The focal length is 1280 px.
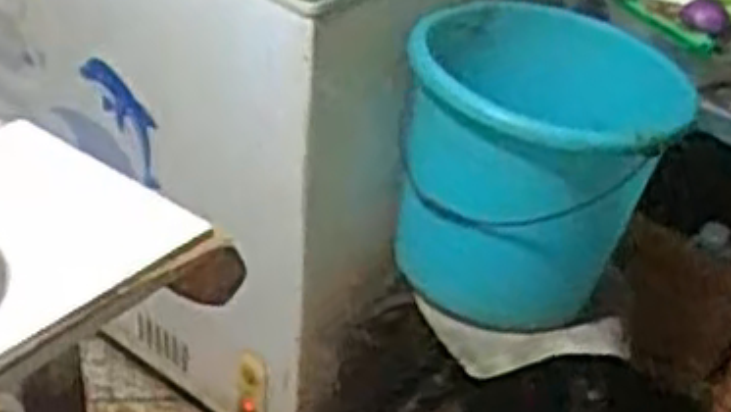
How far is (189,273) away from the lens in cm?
118.5

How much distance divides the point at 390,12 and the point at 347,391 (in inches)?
25.01

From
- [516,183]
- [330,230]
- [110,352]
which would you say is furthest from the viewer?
[110,352]

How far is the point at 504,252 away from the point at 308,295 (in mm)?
377

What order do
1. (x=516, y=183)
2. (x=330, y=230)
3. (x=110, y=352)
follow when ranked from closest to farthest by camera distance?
(x=516, y=183) → (x=330, y=230) → (x=110, y=352)

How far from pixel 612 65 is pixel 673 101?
0.083m

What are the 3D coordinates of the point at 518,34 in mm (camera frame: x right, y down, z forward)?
(184, -207, 1546)

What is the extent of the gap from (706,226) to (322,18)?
0.636m

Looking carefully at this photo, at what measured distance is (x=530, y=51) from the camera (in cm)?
153.8

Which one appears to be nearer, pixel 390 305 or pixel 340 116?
pixel 340 116

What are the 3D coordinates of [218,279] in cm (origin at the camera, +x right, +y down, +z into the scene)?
(-13.7, 6.8, 119.9)

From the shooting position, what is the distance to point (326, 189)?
5.698 ft

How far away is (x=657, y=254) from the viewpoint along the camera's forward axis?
179.6 centimetres

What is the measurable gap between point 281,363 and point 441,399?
0.811 feet

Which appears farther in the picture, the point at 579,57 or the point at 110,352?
the point at 110,352

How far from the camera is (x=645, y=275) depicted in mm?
1810

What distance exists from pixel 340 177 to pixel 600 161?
1.246 ft

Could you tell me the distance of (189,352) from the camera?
1.919 meters

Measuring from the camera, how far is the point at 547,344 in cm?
162.1

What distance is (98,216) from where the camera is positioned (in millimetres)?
1331

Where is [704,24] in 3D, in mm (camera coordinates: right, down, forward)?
(454, -243, 1713)

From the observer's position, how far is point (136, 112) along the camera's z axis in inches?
70.41

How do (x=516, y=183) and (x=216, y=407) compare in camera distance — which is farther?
(x=216, y=407)
